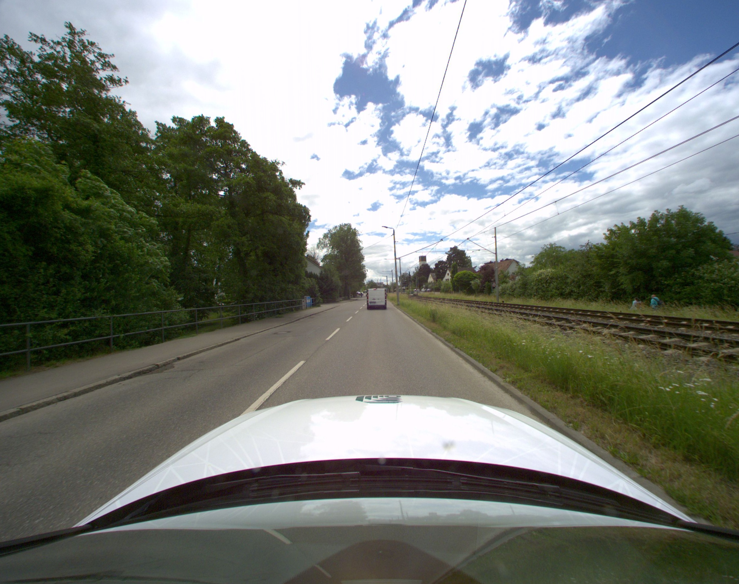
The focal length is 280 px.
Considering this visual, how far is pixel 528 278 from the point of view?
3882 centimetres

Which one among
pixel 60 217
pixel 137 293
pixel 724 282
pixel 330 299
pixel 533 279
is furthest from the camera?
pixel 330 299

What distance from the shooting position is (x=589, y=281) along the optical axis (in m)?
26.7

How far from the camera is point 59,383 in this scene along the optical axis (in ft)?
17.8

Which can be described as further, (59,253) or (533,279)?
(533,279)

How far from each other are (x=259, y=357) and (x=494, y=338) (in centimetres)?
587

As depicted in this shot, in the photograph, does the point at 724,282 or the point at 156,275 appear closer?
the point at 156,275

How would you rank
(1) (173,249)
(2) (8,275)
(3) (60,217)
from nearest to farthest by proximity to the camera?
(2) (8,275) → (3) (60,217) → (1) (173,249)

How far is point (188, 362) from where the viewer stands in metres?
7.17

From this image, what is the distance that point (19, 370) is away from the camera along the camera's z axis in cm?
621

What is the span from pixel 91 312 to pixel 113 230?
257 cm

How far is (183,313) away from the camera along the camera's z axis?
474 inches

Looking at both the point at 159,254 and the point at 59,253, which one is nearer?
the point at 59,253

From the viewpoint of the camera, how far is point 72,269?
7.66 metres

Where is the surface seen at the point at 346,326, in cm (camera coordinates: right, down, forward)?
(-130, 164, 1284)

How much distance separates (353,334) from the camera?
10100mm

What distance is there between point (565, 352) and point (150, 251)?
12982mm

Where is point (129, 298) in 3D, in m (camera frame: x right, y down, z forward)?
(-8.11, 0.26, 9.15)

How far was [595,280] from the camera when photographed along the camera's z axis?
2586cm

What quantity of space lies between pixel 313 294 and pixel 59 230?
2861cm

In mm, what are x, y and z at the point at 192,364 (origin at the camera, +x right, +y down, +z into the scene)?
(-4605, 1835, 6970)

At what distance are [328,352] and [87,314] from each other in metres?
6.99

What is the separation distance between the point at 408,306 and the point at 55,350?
20.5m
